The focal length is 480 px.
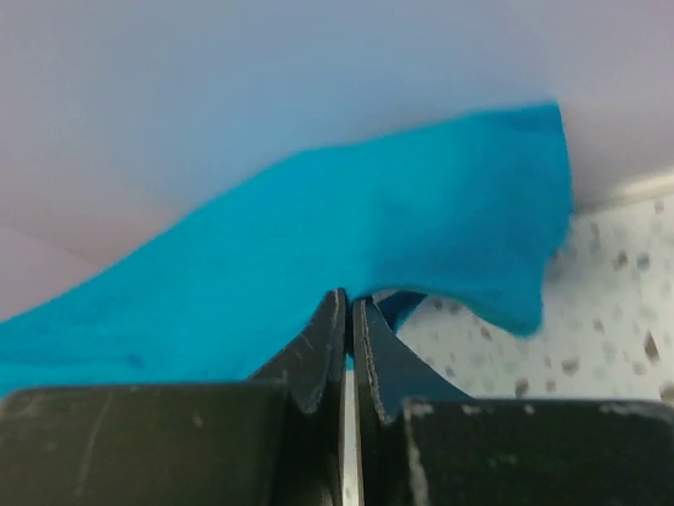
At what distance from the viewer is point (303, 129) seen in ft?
1.679

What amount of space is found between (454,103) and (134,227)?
0.541 metres

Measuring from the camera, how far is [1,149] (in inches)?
23.58

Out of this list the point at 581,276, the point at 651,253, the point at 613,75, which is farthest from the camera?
the point at 581,276

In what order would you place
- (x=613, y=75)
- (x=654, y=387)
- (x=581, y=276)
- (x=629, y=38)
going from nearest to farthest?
(x=629, y=38) → (x=613, y=75) → (x=654, y=387) → (x=581, y=276)

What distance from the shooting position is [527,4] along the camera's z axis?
1.169ft

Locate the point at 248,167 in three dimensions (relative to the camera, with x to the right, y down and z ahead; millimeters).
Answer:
(-106, -103, 587)

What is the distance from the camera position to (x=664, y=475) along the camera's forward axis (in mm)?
29

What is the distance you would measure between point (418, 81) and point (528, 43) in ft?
0.323

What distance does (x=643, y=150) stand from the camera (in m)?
0.488

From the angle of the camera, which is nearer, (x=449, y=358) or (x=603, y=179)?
(x=603, y=179)

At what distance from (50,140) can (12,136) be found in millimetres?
44

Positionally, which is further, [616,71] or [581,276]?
[581,276]

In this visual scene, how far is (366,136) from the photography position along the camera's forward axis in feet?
1.683

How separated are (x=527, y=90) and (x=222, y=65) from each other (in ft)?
0.920

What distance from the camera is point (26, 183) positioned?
671mm

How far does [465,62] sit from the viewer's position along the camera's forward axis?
1.347 feet

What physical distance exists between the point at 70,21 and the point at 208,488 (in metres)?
0.488

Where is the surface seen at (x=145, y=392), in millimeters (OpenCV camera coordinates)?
(-13, 10, 34)

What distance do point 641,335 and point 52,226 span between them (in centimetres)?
84.1

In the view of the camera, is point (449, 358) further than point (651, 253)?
Yes

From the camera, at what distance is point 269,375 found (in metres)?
0.084

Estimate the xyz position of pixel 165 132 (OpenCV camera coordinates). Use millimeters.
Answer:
(-190, -134, 539)
